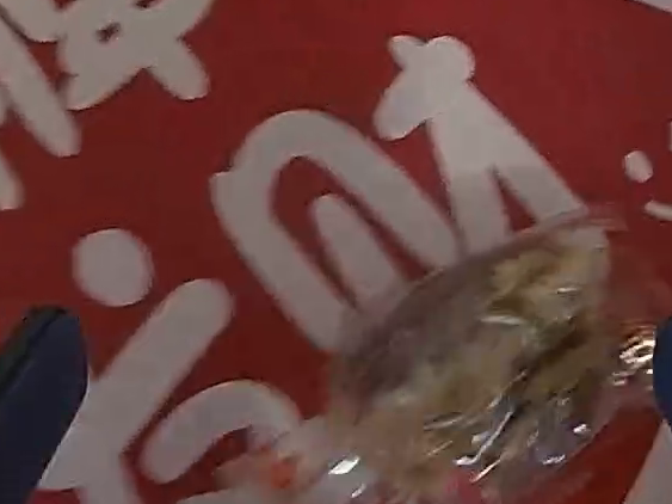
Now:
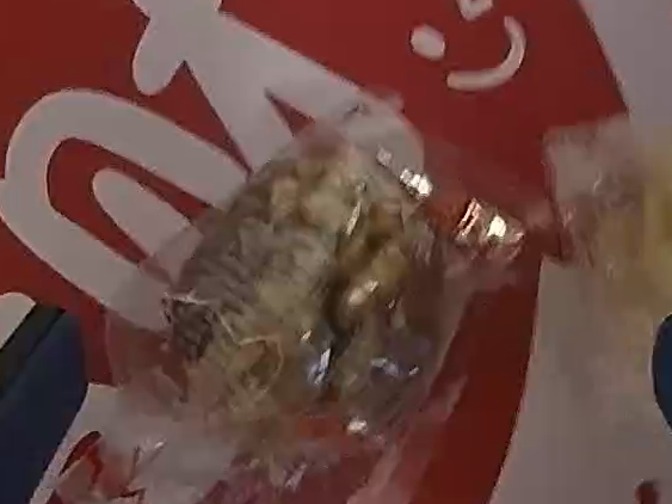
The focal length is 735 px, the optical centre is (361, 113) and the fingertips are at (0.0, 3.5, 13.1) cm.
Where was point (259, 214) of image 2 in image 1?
[477, 287]
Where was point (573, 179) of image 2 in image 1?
out of view
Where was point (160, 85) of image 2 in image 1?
[399, 134]
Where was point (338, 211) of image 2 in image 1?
[554, 308]
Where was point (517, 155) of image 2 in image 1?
out of view
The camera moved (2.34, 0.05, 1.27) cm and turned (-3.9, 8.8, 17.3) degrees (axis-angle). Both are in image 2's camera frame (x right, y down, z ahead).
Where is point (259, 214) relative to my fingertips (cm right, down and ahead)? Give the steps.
Match in image 1: (477, 287)
Lens distortion: small
Without the rotation = (477, 287) rotated by (3.9, -8.8, -17.3) degrees = (402, 209)
Shift in x = 402 - 259 = 143 px
Pixels from centre = 402 - 361 = 41 px
Depth = (focal length * move right - pixels from centre * move ahead) / shift = (735 * 2.34 - 41 * 1.27) / 143 = (1719.9 - 52.07) / 143 = 1667.83 / 143 = 11.7 cm
Right of the camera = (x - centre x) * depth / focal length = (259 - 361) * 11.7 / 735 = -1.6 cm
Down from the camera = (y - centre y) * depth / focal length = (214 - 113) * 11.7 / 735 = 1.6 cm
From the fingertips = (right, down, depth) - fingertips = (-1.6, 1.6, 11.7) - (0.0, 3.5, 13.1) = (-1.6, -1.9, -1.4) cm
Between the fingers? no
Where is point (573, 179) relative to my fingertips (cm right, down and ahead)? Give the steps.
Match in image 1: out of view, so can't triangulate
Depth by eye ≈ 13.9 cm
Right of the camera = (x - centre x) * depth / focal length = (573 - 361) * 13.9 / 735 = 4.0 cm
Down from the camera = (y - centre y) * depth / focal length = (179 - 113) * 13.9 / 735 = 1.2 cm
From the fingertips = (right, down, depth) - fingertips = (4.0, 1.2, 13.9) - (0.0, 3.5, 13.1) = (4.0, -2.3, 0.8) cm
Between the fingers? no
